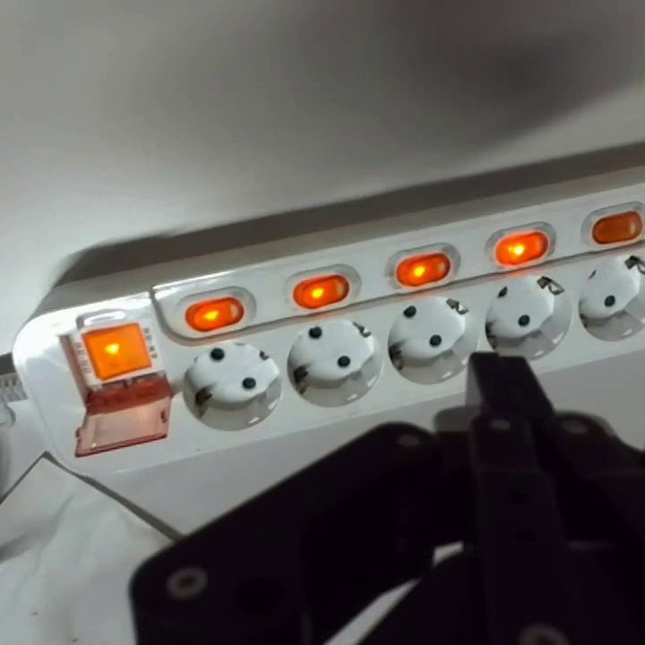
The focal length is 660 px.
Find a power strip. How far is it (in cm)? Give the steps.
Position in the image: (341, 341)
Edges: (378, 222), (417, 402)
Size in the image = sqrt((417 - 378)**2 + (402 - 222)**2) = 184 px
True size ~ 7.8 cm
Depth = focal length * true size / size in the image = 660 * 7.8 / 184 = 28.0 cm
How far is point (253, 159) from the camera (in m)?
0.270
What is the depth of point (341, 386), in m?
0.289
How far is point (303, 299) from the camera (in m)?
0.258
